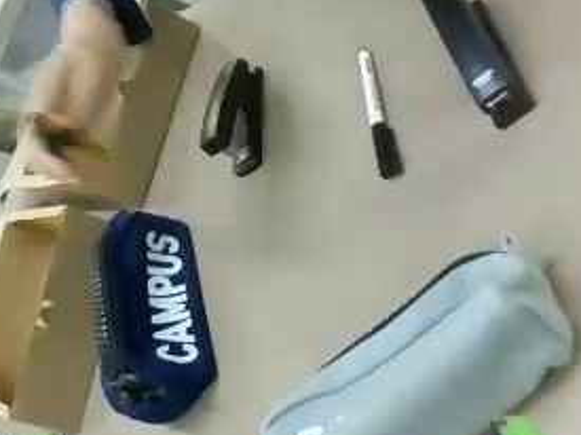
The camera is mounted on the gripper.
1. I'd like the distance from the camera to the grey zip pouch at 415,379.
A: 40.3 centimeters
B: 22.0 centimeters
A
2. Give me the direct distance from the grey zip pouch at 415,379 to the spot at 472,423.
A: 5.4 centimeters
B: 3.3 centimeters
A
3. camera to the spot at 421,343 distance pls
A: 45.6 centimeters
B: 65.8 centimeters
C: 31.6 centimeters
A
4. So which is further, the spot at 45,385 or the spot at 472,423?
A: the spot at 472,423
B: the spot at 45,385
B
